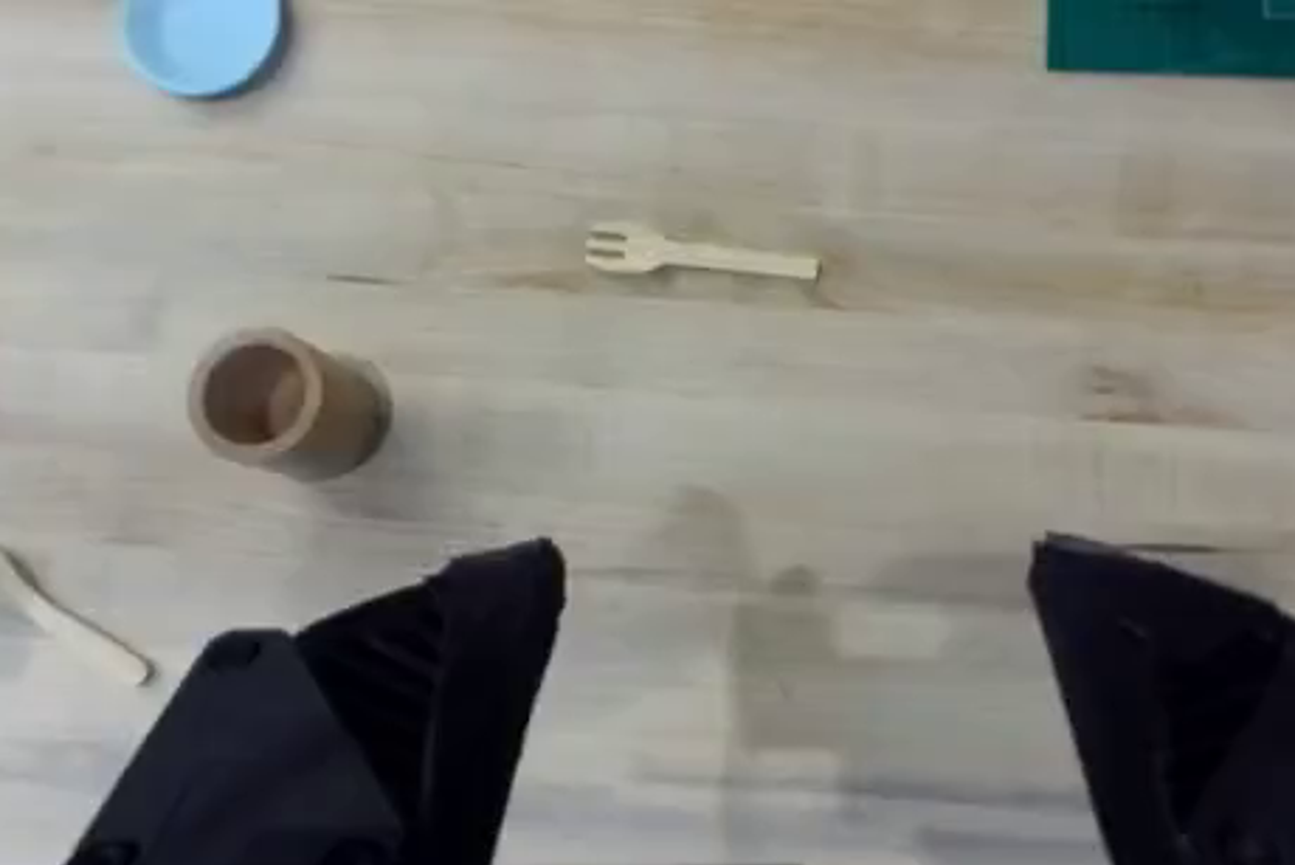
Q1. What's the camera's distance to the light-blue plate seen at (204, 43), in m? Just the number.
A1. 0.511

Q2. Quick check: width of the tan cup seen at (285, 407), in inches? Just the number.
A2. 2.1

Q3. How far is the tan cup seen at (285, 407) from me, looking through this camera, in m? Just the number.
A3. 0.468

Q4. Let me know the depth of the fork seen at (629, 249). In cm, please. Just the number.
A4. 49.8

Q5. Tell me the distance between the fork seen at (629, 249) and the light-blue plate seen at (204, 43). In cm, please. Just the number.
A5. 23.9

